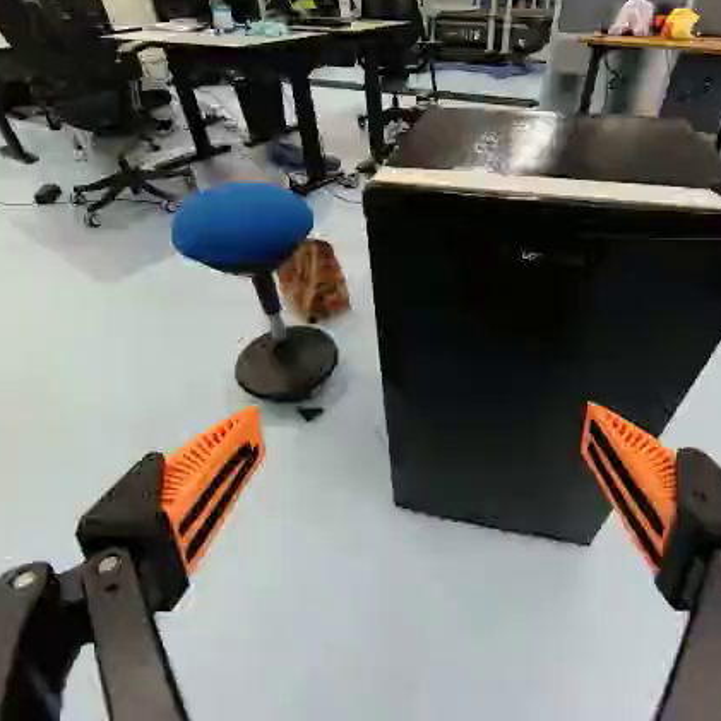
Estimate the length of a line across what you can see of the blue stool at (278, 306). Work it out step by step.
Physical size ≈ 58.6 cm
Edges: (222, 185), (316, 386)
Size in the image = √((316 - 222)² + (386 - 185)²) = 222 px
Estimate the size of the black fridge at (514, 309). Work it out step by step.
Physical size ≈ 88.5 cm
Edges: (394, 496), (637, 118)
Size in the image = √((637 - 394)² + (496 - 118)²) = 449 px
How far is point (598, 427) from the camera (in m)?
0.165
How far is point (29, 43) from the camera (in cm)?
146.3
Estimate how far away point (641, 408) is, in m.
0.611
